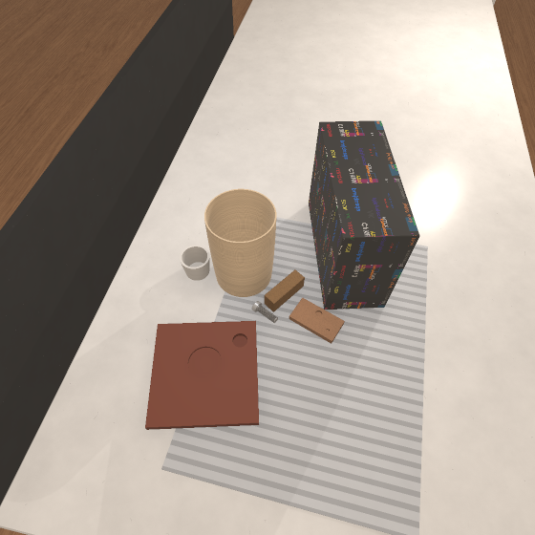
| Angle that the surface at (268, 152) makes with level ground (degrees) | 0° |
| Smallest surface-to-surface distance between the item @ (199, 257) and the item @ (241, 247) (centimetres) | 0.6 cm |
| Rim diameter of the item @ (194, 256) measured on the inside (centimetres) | 4.5 cm |
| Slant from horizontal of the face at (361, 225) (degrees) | 0° |
